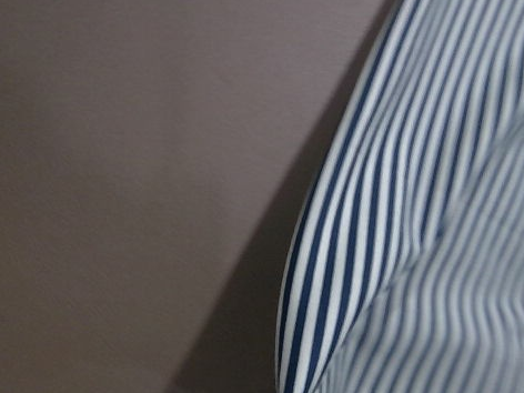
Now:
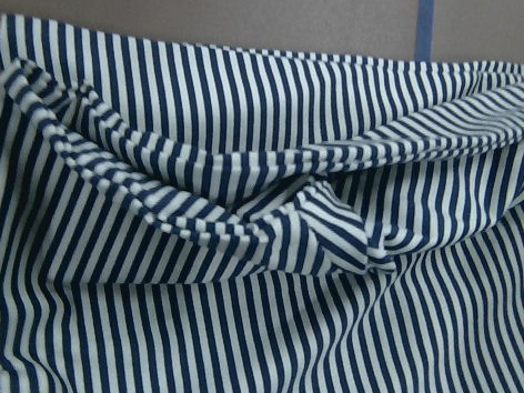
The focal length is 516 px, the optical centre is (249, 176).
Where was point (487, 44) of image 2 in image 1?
out of view
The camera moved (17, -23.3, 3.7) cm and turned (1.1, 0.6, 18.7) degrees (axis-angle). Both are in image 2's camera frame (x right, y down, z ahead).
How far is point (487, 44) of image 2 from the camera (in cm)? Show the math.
In image 1: out of view, so can't triangulate
Estimated depth ≈ 29.5 cm
